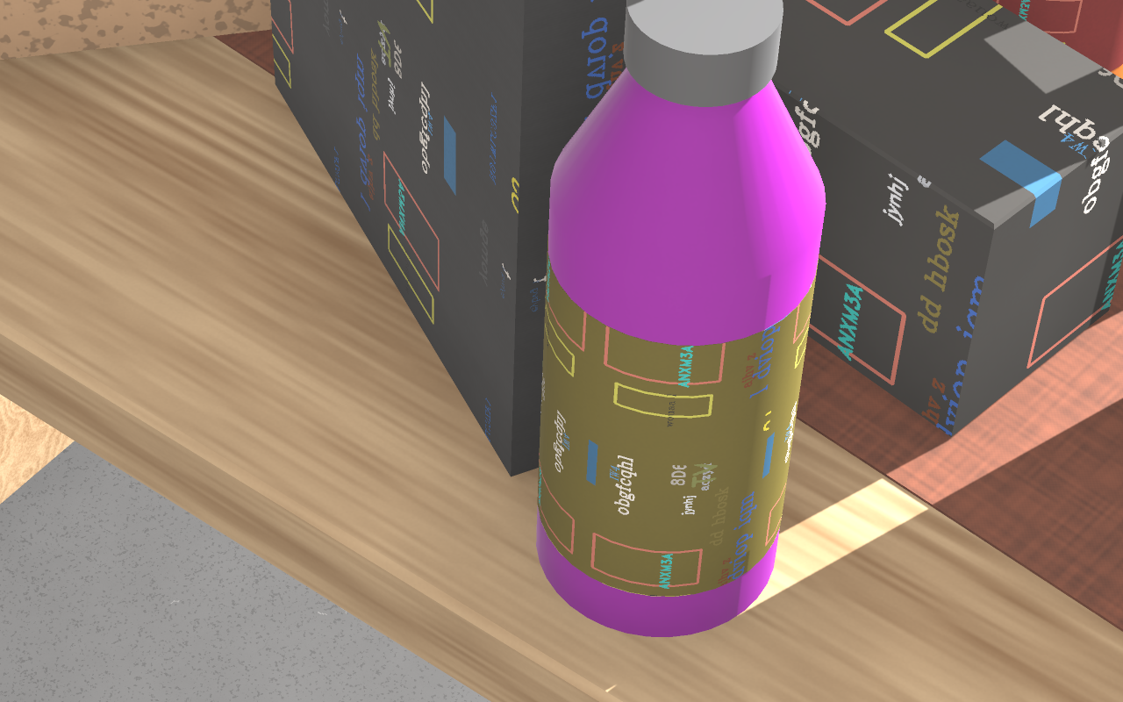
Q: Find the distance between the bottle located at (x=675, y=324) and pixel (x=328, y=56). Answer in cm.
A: Estimated: 17.7 cm.
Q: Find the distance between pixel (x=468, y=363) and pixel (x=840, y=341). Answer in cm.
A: Estimated: 9.4 cm.
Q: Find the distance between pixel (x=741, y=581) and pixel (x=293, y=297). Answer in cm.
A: Estimated: 14.7 cm.
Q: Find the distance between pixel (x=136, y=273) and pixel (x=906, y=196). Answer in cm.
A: Estimated: 20.0 cm.
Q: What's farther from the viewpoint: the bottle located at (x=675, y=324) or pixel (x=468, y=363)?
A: pixel (x=468, y=363)
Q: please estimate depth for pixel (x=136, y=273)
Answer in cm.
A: Roughly 69.0 cm from the viewpoint.
